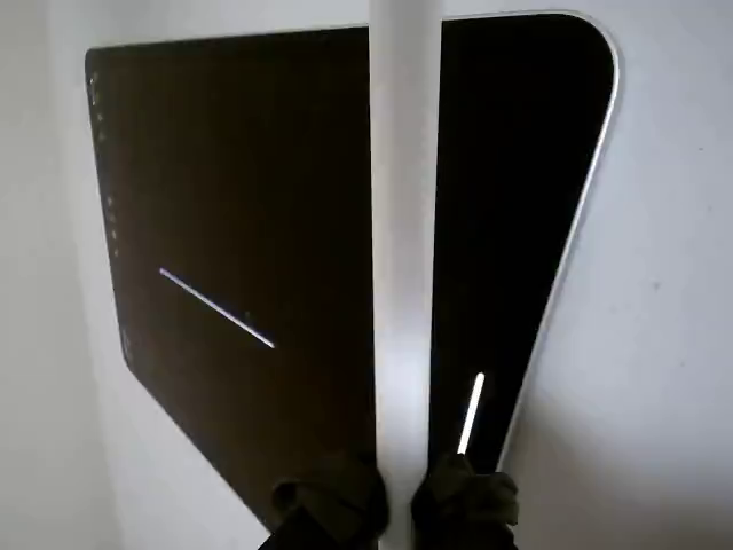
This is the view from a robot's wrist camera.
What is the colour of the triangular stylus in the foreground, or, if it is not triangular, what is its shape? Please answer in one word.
Cylindrical.

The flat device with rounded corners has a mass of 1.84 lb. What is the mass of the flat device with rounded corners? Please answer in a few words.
1.84 lb.

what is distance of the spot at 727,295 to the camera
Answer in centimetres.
6.0

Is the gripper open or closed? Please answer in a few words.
Closed around an object.

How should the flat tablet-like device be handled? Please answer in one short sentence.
It should be supported by its edges, without pressing hard on its screen.

